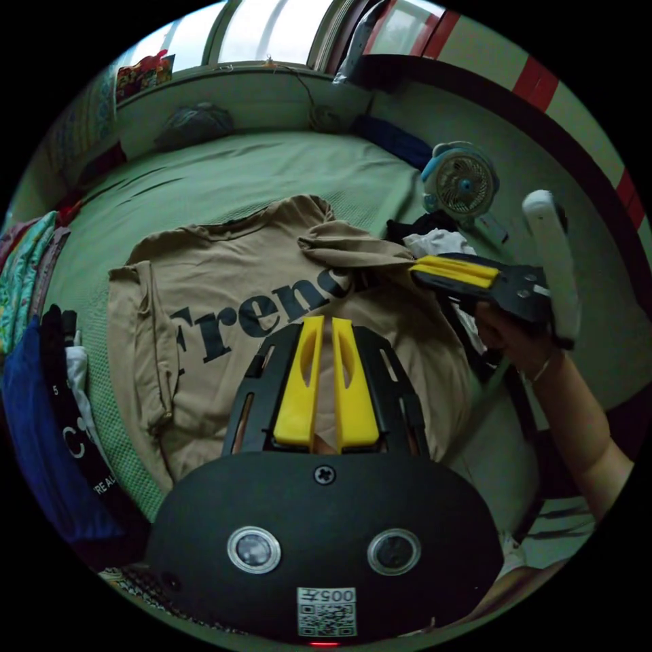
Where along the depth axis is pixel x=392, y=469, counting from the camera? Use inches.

Pixel x=392, y=469 sits about 1.9in away.

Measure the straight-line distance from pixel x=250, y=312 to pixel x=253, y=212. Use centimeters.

The distance is about 33.2cm.

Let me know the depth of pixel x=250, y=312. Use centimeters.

About 35.5cm.

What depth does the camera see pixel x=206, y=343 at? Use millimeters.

Roughly 309mm.

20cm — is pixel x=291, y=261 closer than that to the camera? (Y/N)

N.

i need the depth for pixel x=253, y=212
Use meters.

0.464m from the camera.

